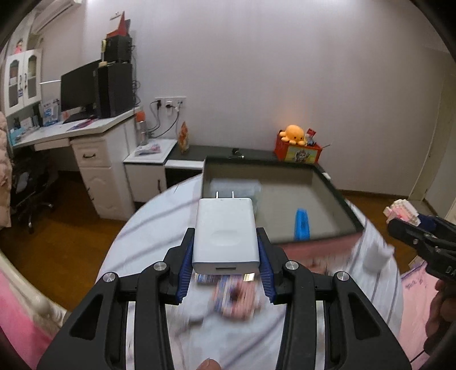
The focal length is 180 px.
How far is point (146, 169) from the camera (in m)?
1.072
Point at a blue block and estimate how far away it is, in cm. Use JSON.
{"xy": [302, 224], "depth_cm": 28.6}
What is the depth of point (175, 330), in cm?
14.9
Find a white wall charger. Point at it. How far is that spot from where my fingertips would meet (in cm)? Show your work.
Where the fingertips would meet: at (223, 233), depth ~ 13.1 cm
White wall charger: at (226, 232), depth ~ 10.4 cm
Forward = object depth - fingertip depth = 10.4 - 13.1 = -2.7 cm
Right of the fingertips ~ 0.2 cm
Down from the fingertips ~ -0.8 cm
Straight-line distance = sqrt(forward**2 + right**2 + down**2) = sqrt((-2.7)**2 + 0.2**2 + (-0.8)**2) = 2.8 cm
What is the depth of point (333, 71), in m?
0.990
